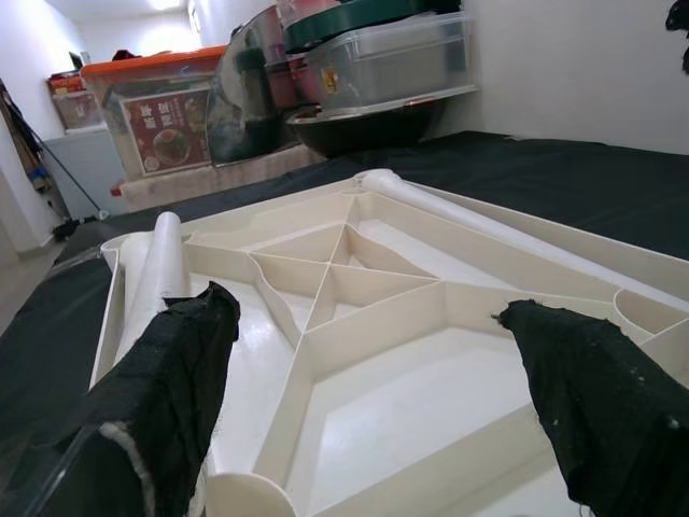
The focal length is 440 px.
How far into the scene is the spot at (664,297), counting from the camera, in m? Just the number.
0.248
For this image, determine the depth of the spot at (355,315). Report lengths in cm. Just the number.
29.3
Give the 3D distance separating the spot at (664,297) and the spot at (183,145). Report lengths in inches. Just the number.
44.6
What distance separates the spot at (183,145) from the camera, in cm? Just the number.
114.4
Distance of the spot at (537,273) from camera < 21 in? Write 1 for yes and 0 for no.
1
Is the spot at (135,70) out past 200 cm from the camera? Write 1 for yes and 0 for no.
0
